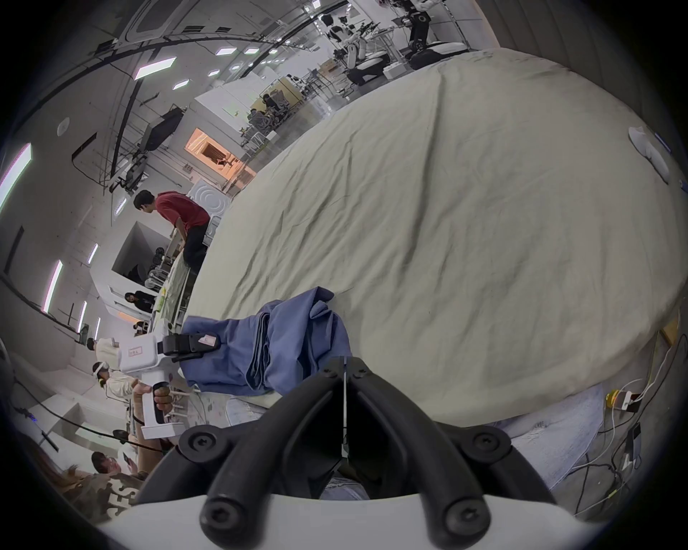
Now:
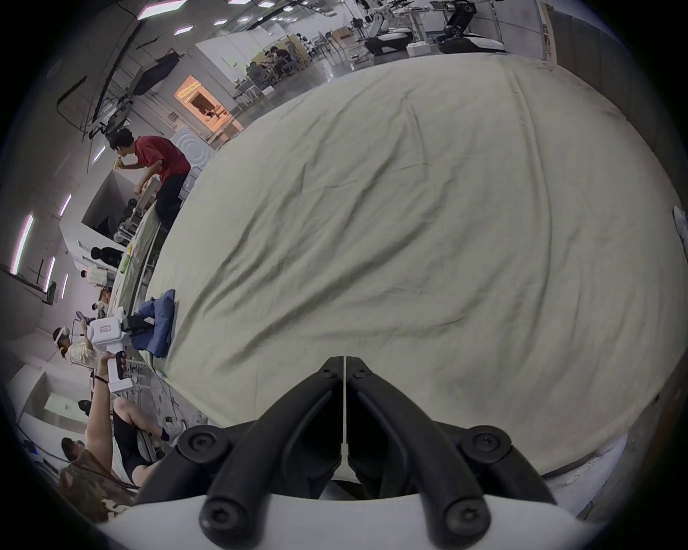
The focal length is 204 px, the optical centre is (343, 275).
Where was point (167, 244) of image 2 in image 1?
[195, 286]
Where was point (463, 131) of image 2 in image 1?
[377, 160]
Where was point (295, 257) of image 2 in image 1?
[275, 273]
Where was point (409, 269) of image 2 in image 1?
[327, 266]
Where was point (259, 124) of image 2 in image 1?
[260, 177]
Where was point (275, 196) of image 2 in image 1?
[267, 236]
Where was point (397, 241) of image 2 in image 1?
[323, 251]
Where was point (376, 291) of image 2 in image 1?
[310, 282]
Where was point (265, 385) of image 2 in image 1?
hidden
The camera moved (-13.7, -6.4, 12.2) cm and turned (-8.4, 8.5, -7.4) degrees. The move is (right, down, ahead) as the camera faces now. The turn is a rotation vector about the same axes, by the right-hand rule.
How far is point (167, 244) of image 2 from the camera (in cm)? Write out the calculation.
In image 1: (195, 286)
Lens distortion: too large to triangulate
Depth by eye ≈ 66.2 cm
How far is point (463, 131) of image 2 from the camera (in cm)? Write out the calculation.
In image 1: (377, 160)
Lens distortion: too large to triangulate
Depth by eye ≈ 23.2 cm
